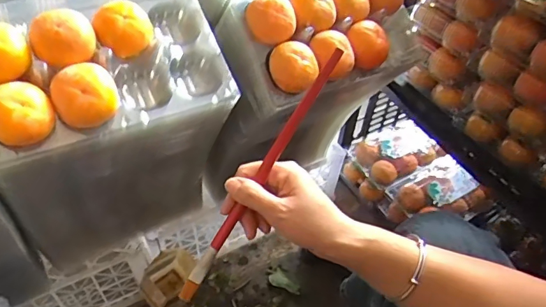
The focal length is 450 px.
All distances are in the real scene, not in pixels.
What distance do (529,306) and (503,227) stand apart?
2.329 feet

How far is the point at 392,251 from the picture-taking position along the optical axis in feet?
1.32

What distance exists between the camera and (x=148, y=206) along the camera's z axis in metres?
0.72

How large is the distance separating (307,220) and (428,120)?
48.6cm

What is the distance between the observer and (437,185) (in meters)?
1.01

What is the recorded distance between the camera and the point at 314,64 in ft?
1.76

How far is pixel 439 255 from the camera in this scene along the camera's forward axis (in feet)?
1.37

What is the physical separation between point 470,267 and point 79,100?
39.1 centimetres

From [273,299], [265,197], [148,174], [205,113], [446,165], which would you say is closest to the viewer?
[265,197]

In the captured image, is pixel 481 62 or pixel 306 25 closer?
pixel 306 25

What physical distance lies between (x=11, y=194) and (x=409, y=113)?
0.64 meters

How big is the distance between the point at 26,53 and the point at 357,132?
2.748ft

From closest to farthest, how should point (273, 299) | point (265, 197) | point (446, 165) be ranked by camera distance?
point (265, 197) → point (273, 299) → point (446, 165)

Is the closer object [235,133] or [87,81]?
[87,81]

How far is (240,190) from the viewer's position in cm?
40.2

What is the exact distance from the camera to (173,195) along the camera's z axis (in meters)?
0.73

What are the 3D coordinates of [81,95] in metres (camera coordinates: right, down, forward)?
(-0.177, -0.054, 0.421)

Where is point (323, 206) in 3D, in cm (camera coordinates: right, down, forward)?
(4.5, 4.7, 40.7)

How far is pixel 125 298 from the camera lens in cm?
91.2

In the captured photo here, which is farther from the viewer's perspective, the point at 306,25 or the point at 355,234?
the point at 306,25

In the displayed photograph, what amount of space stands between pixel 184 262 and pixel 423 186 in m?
0.54

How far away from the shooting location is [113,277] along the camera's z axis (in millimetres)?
833

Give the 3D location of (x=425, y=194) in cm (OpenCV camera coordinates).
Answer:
(33.3, 9.0, 99.3)
